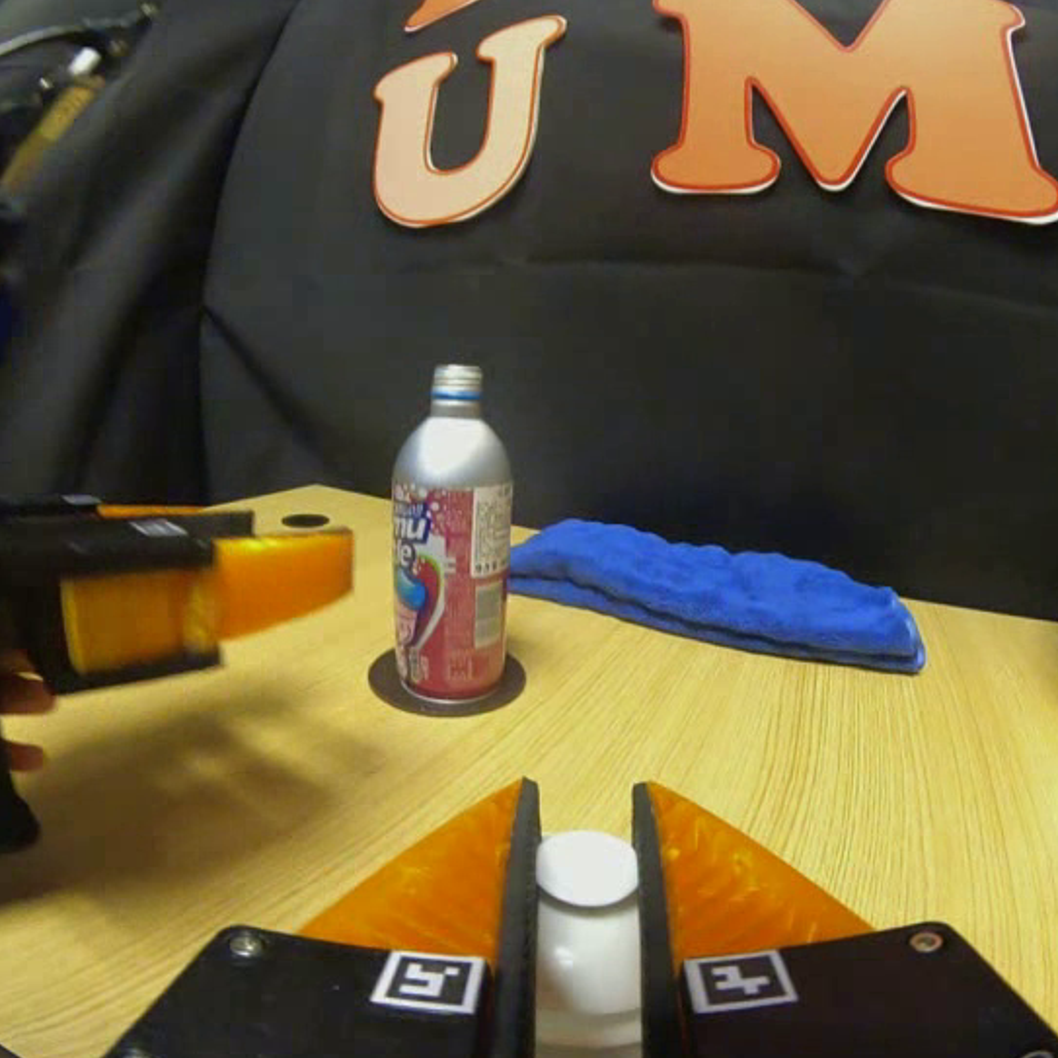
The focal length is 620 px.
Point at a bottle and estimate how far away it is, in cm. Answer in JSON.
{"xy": [454, 538], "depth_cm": 29.5}
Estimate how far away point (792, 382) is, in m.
0.511
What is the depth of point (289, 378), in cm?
81.7
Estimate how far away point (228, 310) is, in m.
0.840
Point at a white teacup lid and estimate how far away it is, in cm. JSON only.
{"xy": [589, 899], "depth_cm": 10.3}
